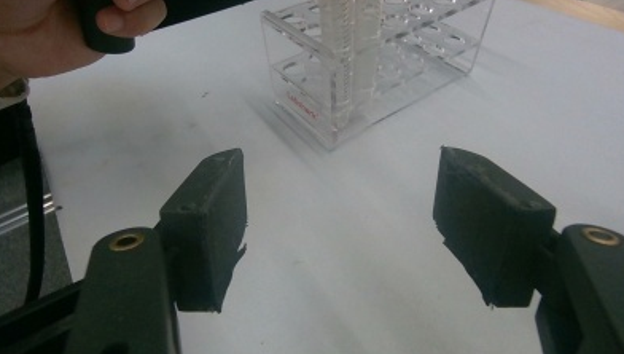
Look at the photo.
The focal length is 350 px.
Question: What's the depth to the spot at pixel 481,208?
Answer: Looking through the camera, the spot at pixel 481,208 is about 8.1 centimeters away.

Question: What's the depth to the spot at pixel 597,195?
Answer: Looking through the camera, the spot at pixel 597,195 is about 20.9 centimeters away.

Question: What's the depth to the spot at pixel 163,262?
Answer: Looking through the camera, the spot at pixel 163,262 is about 6.5 centimeters away.

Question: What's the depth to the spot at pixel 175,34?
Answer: Looking through the camera, the spot at pixel 175,34 is about 38.3 centimeters away.

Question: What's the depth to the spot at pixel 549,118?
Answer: Looking through the camera, the spot at pixel 549,118 is about 25.7 centimeters away.

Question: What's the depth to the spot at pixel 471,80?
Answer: Looking through the camera, the spot at pixel 471,80 is about 29.4 centimeters away.

